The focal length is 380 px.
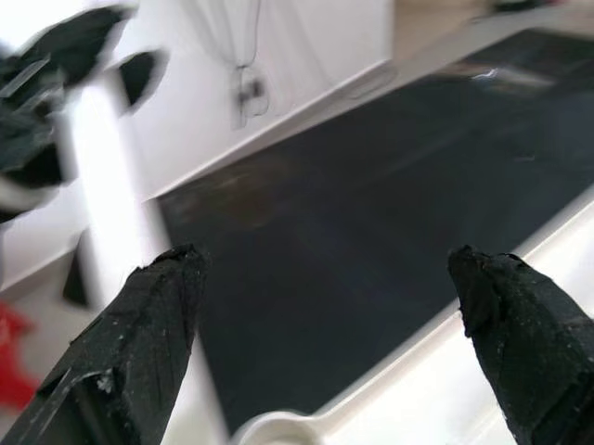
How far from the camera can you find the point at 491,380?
85 mm

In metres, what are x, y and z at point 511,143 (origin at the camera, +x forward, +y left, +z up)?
(0.487, -0.278, 0.099)

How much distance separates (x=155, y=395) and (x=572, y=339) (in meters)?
0.075

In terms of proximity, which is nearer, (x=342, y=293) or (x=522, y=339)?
(x=522, y=339)

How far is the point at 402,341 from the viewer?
0.971 ft

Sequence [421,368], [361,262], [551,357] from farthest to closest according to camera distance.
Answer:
1. [361,262]
2. [421,368]
3. [551,357]

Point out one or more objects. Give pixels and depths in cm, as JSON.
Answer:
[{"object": "dark cloth", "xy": [371, 214], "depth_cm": 41.1}]

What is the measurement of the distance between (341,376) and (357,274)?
0.328 ft

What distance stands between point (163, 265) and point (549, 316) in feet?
0.261

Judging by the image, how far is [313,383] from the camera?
0.280 m

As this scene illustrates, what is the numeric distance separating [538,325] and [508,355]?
0.012 m

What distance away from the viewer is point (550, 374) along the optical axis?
0.066 m

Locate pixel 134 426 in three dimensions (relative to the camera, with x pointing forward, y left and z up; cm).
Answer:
(6.5, 2.8, -3.6)

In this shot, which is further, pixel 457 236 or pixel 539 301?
pixel 457 236

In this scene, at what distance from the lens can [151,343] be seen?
0.229 feet

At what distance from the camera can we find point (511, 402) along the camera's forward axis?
0.077m

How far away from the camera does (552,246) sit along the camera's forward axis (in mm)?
314

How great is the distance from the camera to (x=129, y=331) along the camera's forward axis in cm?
6.5
